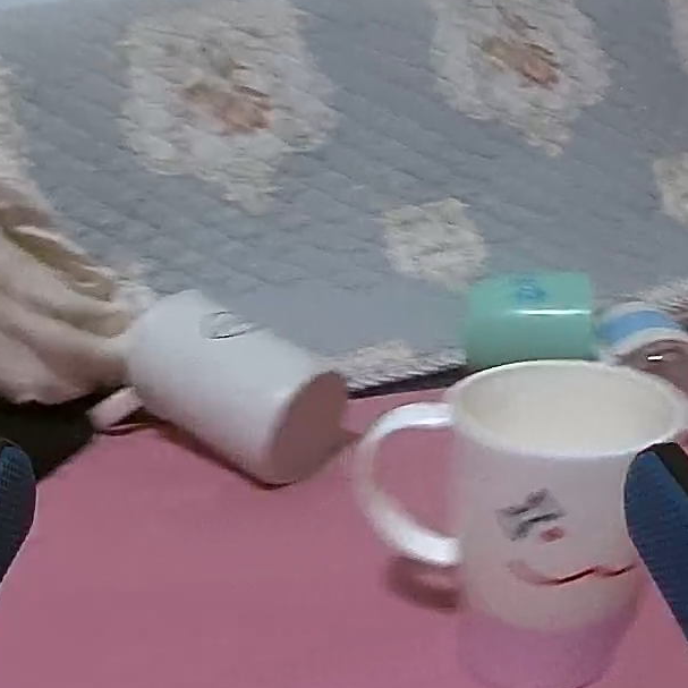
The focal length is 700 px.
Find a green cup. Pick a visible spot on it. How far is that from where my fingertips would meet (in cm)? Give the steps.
Where the fingertips would meet: pixel (321, 426), depth ≈ 13.1 cm
Green cup: pixel (520, 316), depth ≈ 45.9 cm
Forward = object depth - fingertip depth = 45.9 - 13.1 = 32.8 cm
Right of the fingertips ≈ 13.4 cm
Down from the fingertips ≈ 1.4 cm
Distance = sqrt(forward^2 + right^2 + down^2) = sqrt(32.8^2 + 13.4^2 + 1.4^2) = 35.5 cm
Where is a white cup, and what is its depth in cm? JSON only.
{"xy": [256, 398], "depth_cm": 35.6}
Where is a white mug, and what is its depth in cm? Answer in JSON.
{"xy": [520, 587], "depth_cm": 19.4}
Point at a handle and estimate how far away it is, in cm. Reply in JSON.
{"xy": [395, 526], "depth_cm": 24.3}
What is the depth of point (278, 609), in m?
0.26
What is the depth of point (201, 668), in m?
0.22
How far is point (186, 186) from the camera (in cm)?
61.6
